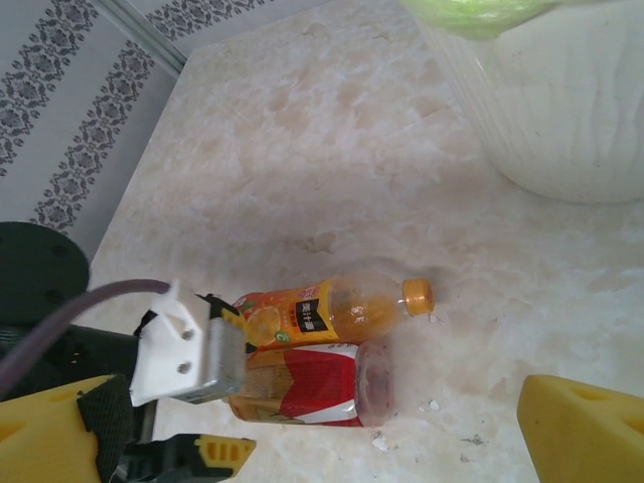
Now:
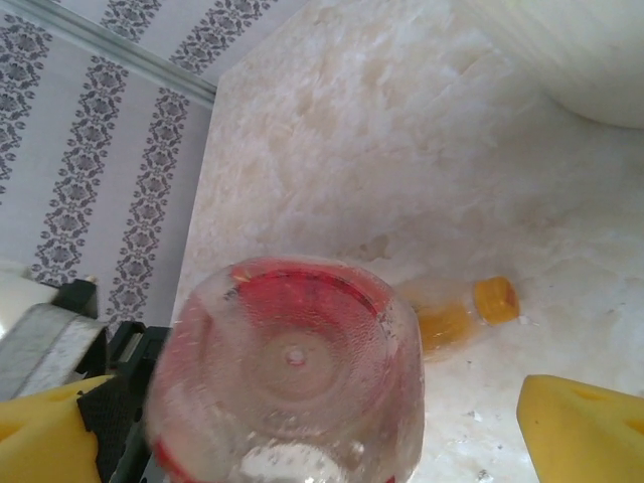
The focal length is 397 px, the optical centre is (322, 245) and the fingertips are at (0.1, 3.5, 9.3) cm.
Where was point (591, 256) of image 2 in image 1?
[490, 278]
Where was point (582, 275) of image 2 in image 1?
[481, 291]
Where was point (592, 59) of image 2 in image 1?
[524, 140]
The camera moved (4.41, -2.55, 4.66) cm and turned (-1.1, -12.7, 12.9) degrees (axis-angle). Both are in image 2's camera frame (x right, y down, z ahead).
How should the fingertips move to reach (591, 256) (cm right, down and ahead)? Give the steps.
In image 1: (490, 278)
Lens distortion: small
With the camera's turn undone = (490, 278) rotated by (1.1, 12.7, -12.9) degrees = (609, 220)
Disparity in y = 220 − 256 = -36 px
Pixels from centre = 220 − 245 = -25 px
Depth = (focal length × move down − pixels from centre × move ahead) ÷ disparity = (397 × (-2.55) − (-25) × 4.66) ÷ (-36) = (-1012.35 − (-116.5)) ÷ (-36) = -895.85 ÷ (-36) = 24.9 cm
Right of the camera ≈ 17.1 cm
Down from the camera ≈ 0.7 cm
Offset = (right, down, depth) − fingertips = (17.1, 0.7, 24.9) − (0.1, 3.5, 9.3) = (17.0, -2.8, 15.6) cm
Would the fingertips close on that exact spot? no
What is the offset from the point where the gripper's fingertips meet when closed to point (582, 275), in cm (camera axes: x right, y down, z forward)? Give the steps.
In image 1: (481, 291)
Lens distortion: small
With the camera's turn undone = (481, 291) rotated by (1.1, 12.7, -12.9) degrees = (601, 237)
Disparity in y = 237 − 275 = -38 px
Pixels from centre = 237 − 245 = -8 px
Depth = (focal length × move down − pixels from centre × move ahead) ÷ disparity = (397 × (-2.55) − (-8) × 4.66) ÷ (-38) = (-1012.35 − (-37.28)) ÷ (-38) = -975.07 ÷ (-38) = 25.7 cm
Right of the camera ≈ 17.1 cm
Down from the camera ≈ 1.9 cm
Offset = (right, down, depth) − fingertips = (17.1, 1.9, 25.7) − (0.1, 3.5, 9.3) = (17.0, -1.6, 16.4) cm
Would the fingertips close on that exact spot? no
